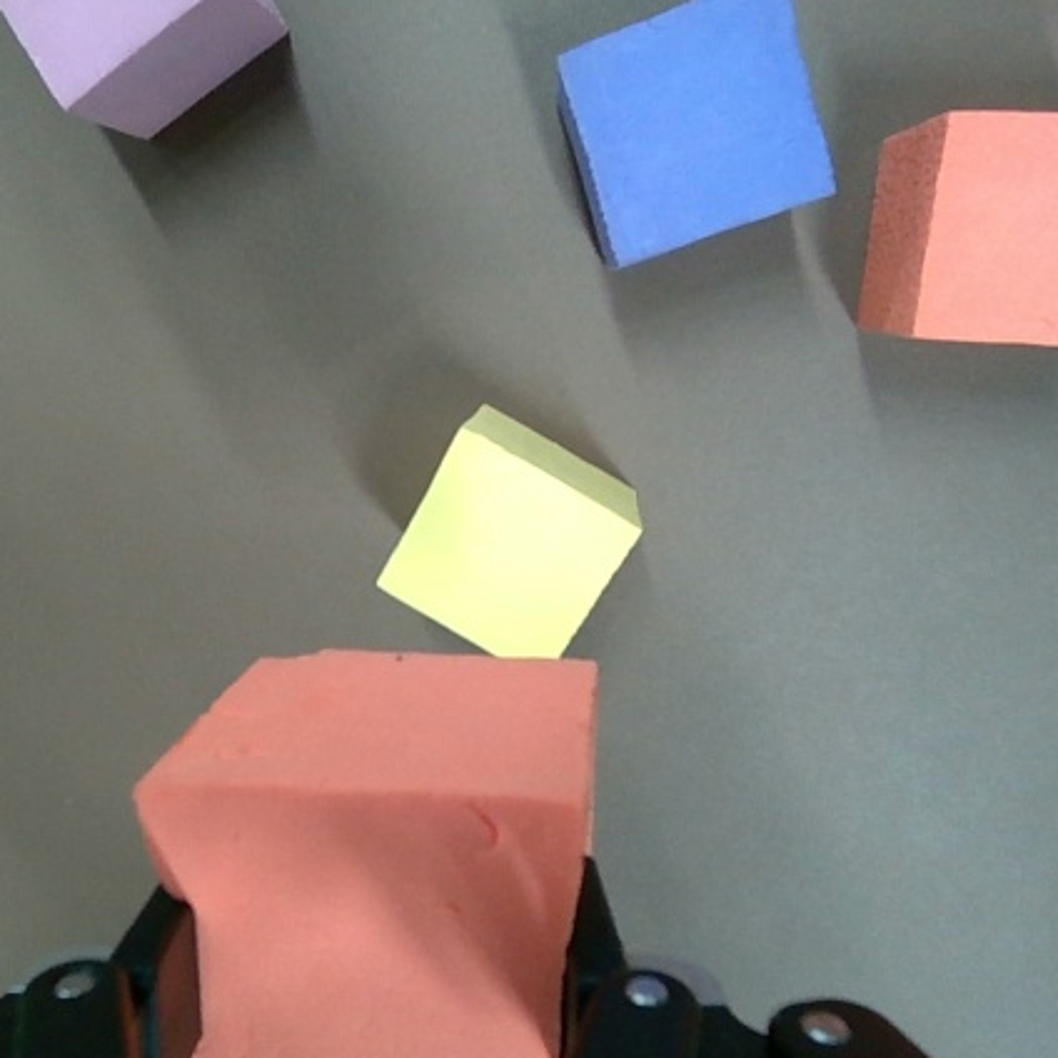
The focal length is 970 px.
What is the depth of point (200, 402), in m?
0.364
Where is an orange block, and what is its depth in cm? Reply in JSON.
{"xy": [375, 919], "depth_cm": 12.7}
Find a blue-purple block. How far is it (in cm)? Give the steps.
Position in the image: (697, 113)
Opposite edges: (575, 160), (808, 78)
Span in the image = √((808 − 575)² + (160 − 78)²) = 247 px
Physical span ≈ 6.4 cm
Distance from the camera = focal length × physical span ÷ span in the image = 970 × 6.4 ÷ 247 = 25.1 cm
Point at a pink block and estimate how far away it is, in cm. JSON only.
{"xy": [128, 33], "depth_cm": 27.3}
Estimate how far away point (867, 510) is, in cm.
34.2
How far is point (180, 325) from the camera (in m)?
0.357
